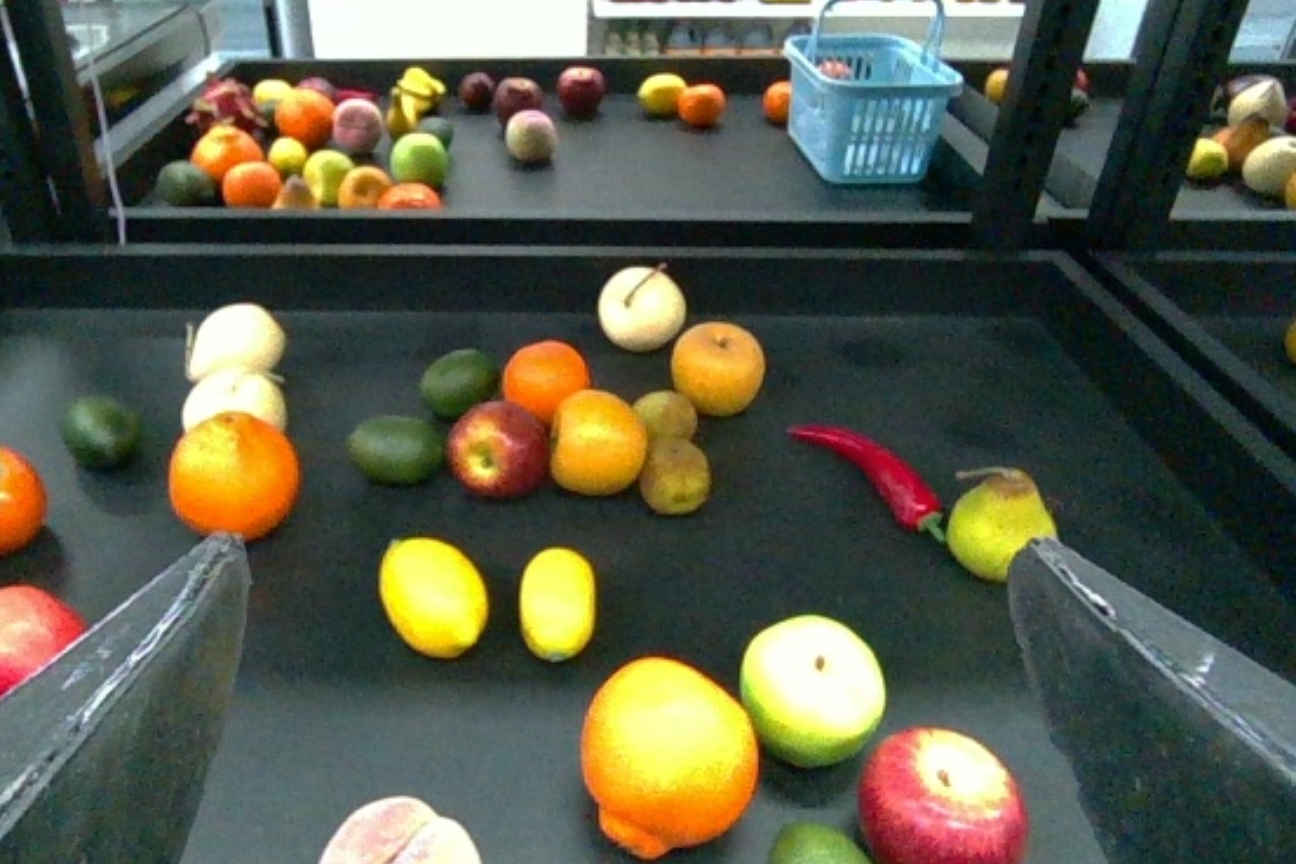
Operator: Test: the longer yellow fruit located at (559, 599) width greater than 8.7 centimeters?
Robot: No.
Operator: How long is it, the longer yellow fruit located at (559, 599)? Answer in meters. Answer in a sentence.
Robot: Lengthwise, the longer yellow fruit located at (559, 599) comes in at around 0.075 meters.
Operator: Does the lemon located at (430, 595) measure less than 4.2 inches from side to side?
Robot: Yes.
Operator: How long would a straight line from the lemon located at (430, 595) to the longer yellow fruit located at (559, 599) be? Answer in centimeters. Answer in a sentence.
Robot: The straight-line distance between the lemon located at (430, 595) and the longer yellow fruit located at (559, 599) is 8.4 centimeters.
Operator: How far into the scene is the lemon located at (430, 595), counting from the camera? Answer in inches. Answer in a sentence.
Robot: The lemon located at (430, 595) lies at roughly 23.9 inches from the camera.
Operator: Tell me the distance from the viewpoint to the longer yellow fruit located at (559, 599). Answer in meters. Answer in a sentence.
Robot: The estimated depth of the longer yellow fruit located at (559, 599) from the camera is 0.611 meters.
